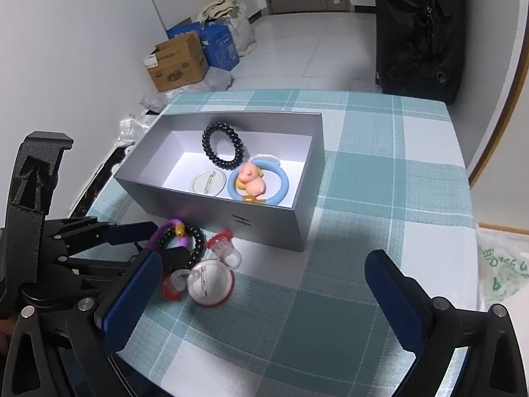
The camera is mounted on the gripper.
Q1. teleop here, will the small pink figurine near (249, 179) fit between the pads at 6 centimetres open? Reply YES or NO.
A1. YES

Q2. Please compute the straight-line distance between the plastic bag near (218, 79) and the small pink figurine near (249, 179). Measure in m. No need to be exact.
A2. That's roughly 1.09 metres.

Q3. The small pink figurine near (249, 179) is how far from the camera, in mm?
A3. Its depth is about 228 millimetres.

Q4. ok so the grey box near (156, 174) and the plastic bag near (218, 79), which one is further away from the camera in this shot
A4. The farther one is the plastic bag.

